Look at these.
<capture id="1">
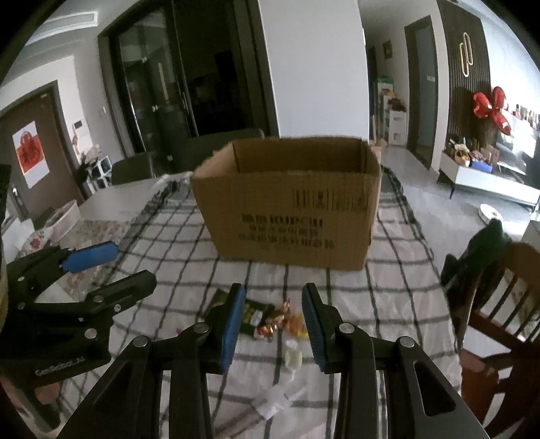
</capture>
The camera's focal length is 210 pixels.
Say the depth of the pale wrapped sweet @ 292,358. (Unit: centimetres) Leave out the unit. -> 20
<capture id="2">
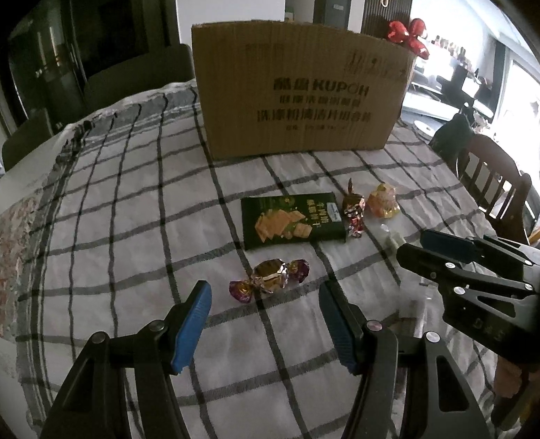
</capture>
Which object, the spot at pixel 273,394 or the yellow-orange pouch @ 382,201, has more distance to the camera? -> yellow-orange pouch @ 382,201
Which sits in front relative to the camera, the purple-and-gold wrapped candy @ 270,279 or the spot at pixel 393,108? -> purple-and-gold wrapped candy @ 270,279
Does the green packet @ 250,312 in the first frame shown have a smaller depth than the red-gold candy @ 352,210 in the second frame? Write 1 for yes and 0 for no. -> 0
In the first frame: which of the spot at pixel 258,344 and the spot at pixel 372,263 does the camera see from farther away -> spot at pixel 372,263
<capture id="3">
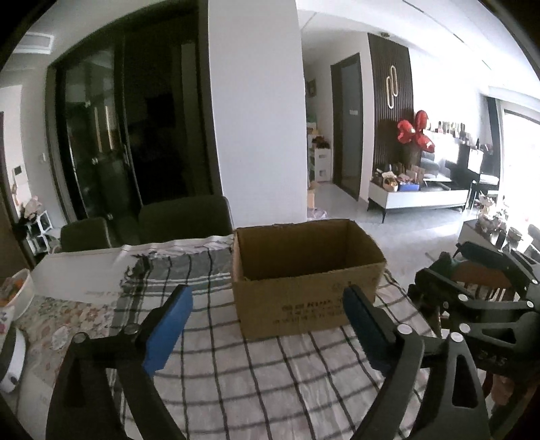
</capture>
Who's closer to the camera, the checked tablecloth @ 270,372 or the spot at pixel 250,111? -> checked tablecloth @ 270,372
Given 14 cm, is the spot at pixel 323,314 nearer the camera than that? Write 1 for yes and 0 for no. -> 0
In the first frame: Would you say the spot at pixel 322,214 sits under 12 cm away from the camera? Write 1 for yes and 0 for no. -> 0
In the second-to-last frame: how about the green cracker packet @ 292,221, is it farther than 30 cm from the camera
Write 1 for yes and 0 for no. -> 0
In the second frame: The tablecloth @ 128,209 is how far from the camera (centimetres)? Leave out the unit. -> 19
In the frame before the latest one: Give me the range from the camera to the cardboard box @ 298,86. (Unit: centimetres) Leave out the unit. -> 17
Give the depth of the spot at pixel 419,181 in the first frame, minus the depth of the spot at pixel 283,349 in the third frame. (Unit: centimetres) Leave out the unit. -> 151
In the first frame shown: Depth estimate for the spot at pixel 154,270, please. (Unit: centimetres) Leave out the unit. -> 34
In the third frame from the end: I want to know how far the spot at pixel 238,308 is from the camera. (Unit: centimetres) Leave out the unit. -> 10
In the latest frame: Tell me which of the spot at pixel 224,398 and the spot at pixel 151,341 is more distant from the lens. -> spot at pixel 224,398
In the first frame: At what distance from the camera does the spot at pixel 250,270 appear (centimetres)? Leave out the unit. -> 31
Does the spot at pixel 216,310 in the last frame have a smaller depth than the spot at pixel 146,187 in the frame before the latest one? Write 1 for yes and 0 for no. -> 0
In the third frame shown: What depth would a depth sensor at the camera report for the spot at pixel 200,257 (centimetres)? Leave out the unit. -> 57
